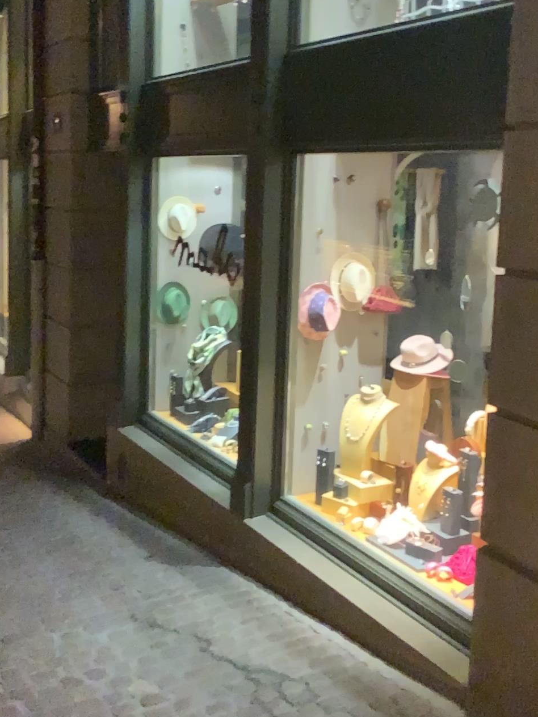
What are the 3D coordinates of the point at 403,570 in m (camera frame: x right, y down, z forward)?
(0.58, 0.90, 3.91)

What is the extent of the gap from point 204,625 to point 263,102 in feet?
8.02

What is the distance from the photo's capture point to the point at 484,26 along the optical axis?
3.18 metres

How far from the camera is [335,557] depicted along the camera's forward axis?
4268mm

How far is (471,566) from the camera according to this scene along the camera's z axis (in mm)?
3681

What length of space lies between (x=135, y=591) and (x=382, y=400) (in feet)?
5.07

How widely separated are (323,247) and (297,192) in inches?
13.4

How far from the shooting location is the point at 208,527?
4942mm

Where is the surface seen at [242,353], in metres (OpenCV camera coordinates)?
(-0.14, -0.03, 4.67)

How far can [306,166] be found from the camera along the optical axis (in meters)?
4.59

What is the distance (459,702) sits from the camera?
3253 mm

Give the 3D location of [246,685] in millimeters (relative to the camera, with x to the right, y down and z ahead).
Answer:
(-81, 1219, 3504)

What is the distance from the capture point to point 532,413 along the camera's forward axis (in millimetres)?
2883

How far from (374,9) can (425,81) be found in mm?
1362

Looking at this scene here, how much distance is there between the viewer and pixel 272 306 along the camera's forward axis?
15.2 feet

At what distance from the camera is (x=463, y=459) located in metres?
4.45
